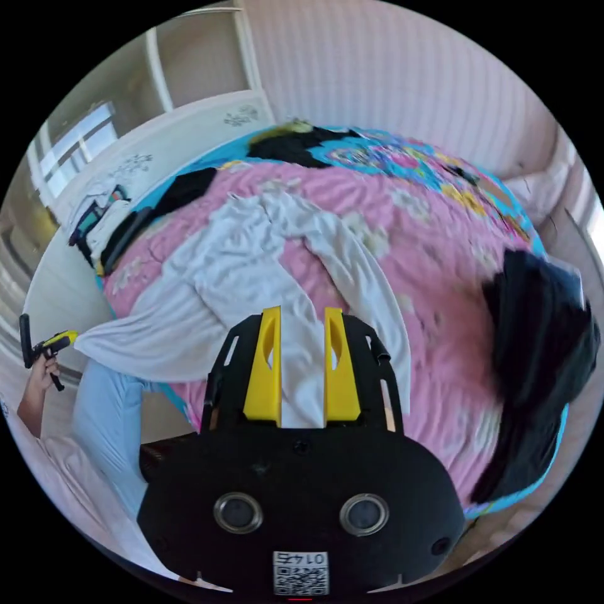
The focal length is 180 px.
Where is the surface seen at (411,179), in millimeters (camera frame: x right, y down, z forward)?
(506, -609, 607)

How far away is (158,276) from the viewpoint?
0.453 metres

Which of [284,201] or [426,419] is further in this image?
[284,201]

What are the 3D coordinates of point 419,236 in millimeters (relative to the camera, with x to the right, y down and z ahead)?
(341, -214, 431)

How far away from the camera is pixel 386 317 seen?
321 millimetres

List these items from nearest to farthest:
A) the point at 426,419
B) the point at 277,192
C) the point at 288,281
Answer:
1. the point at 426,419
2. the point at 288,281
3. the point at 277,192

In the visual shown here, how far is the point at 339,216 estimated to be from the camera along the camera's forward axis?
0.481m

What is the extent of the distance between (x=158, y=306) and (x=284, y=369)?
0.391m

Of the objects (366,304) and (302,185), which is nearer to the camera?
(366,304)

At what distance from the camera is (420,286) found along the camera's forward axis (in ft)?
1.200

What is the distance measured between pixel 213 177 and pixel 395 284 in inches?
41.16

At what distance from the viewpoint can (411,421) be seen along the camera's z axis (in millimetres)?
254

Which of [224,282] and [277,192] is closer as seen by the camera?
[224,282]

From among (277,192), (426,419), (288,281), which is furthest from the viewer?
(277,192)

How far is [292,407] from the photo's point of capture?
0.930 feet

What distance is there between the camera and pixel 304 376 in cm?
30.3

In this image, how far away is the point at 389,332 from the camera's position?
309 mm

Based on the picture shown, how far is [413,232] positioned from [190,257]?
26.08 inches

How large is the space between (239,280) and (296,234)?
0.200 meters

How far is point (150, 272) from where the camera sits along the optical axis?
0.478m

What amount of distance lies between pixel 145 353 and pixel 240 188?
71.1cm

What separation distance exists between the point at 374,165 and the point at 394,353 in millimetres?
925

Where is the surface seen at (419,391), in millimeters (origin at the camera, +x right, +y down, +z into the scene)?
(219, 152, 276)
